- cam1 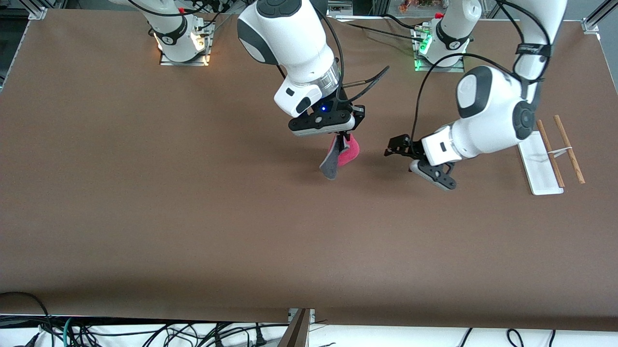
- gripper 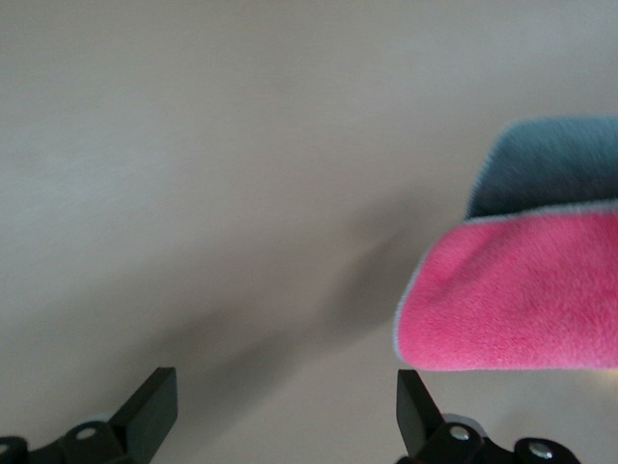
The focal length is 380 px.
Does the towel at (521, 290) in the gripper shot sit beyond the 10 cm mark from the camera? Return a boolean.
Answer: True
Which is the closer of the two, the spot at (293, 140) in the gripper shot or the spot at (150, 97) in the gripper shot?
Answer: The spot at (150, 97) in the gripper shot.
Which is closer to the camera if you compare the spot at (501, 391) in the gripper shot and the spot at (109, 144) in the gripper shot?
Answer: The spot at (109, 144) in the gripper shot.
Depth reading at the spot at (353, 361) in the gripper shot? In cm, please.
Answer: 41.0 cm.
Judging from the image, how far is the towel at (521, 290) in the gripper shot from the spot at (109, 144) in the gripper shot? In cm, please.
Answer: 31.5 cm.
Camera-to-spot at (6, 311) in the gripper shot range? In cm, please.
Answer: 27.2 cm.
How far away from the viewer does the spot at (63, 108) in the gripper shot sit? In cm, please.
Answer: 28.5 cm.
